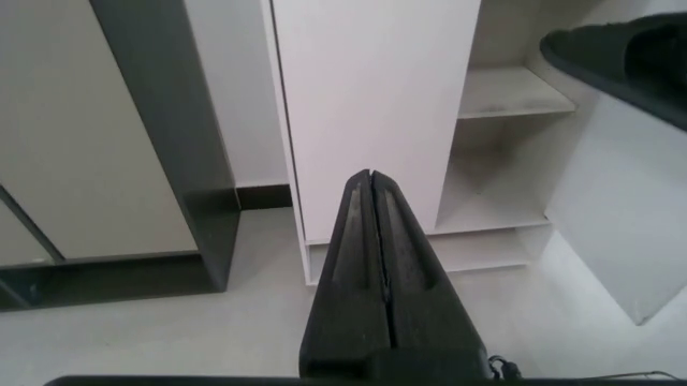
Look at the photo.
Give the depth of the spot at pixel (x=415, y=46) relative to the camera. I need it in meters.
The depth is 0.368 meters.
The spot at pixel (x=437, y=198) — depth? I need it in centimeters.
Roughly 50.7 centimeters from the viewpoint.
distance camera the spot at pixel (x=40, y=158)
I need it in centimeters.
Close to 40.3 centimeters.
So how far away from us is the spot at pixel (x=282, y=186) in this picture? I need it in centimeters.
75.7 centimeters.
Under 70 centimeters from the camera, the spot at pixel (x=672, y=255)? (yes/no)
yes
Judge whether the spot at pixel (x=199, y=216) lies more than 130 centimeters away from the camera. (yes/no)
no
